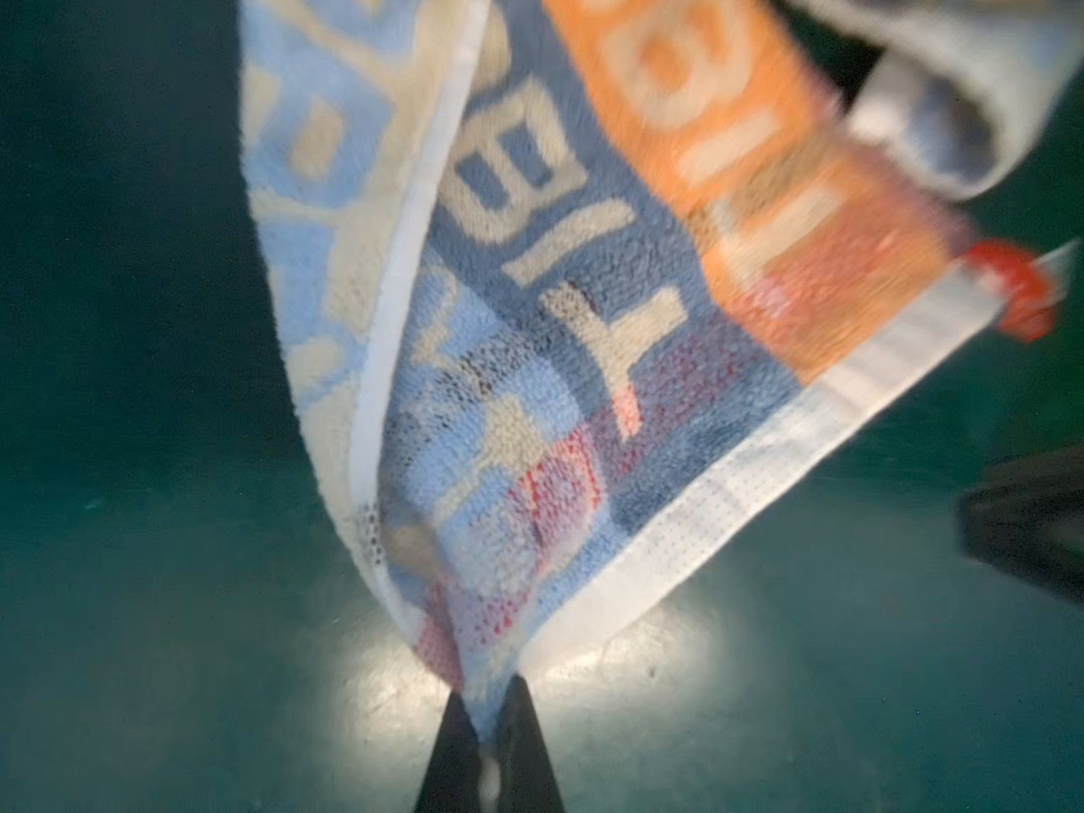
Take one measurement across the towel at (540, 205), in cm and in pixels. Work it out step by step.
True size ≈ 16.2 cm
Edges: (294, 400), (777, 19)
Size in pixels = √((777 − 294)² + (400 − 19)²) = 615 px
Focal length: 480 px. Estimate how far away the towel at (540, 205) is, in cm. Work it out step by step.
Depth = focal length × true size ÷ size in pixels = 480 × 16.2 ÷ 615 = 12.6 cm
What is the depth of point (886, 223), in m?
0.136
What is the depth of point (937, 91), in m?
0.135
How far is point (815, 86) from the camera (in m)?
0.139
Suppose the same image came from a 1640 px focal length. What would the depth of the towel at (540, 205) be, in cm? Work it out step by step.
Depth = focal length × true size ÷ size in pixels = 1640 × 16.2 ÷ 615 = 43.2 cm
